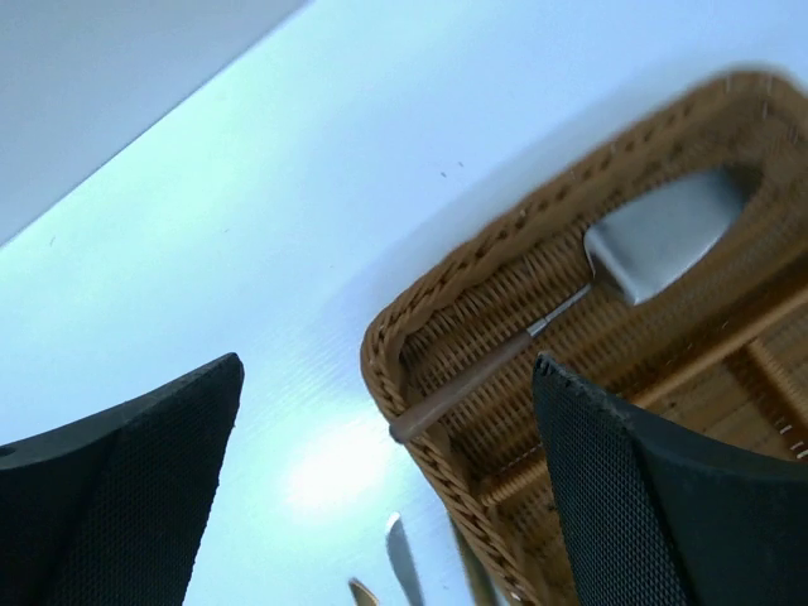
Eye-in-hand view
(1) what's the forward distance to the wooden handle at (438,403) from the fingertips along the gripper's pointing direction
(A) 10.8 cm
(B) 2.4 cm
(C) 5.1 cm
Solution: (C) 5.1 cm
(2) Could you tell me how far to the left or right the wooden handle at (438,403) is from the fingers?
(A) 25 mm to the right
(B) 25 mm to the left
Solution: (A) 25 mm to the right
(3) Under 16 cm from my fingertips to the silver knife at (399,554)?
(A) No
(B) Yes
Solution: (A) No
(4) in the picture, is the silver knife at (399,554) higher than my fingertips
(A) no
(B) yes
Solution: (A) no
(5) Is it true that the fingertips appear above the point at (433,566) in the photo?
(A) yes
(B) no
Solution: (A) yes
